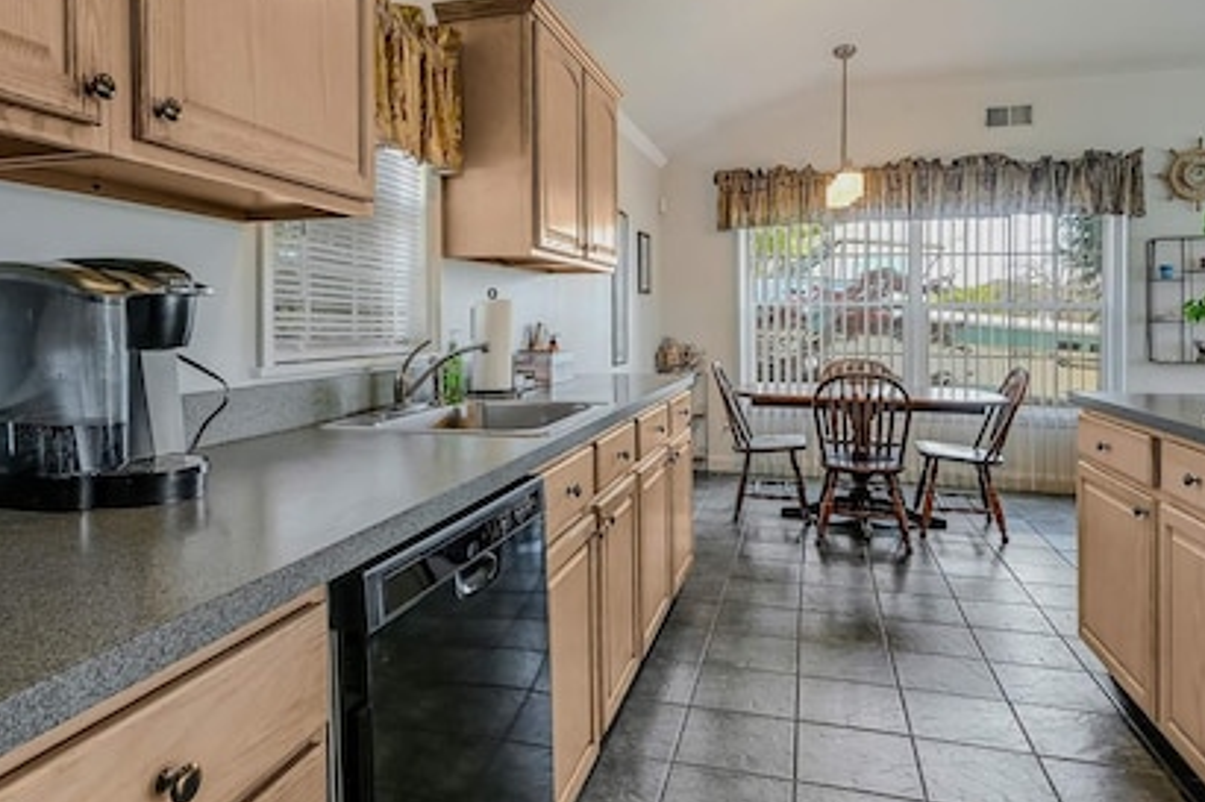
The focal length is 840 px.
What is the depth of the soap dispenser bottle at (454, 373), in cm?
266.0
